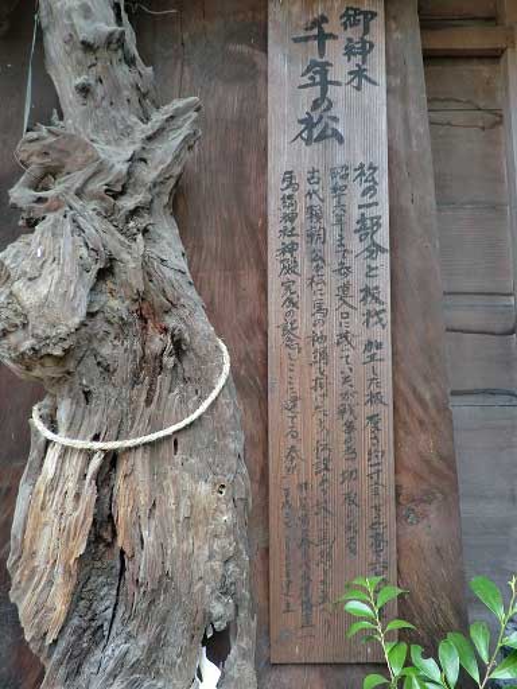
Q1. Need the green leaf @ 465,654's length. Round it. Don't use digits.
A1. eight centimetres

